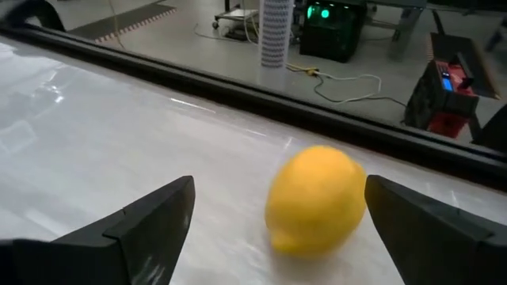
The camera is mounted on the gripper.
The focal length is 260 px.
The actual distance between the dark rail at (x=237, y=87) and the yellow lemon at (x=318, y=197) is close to 16.1 centimetres.
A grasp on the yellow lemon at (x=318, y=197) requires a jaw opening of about 5.3 centimetres.
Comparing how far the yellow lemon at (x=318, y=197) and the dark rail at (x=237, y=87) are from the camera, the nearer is the yellow lemon.
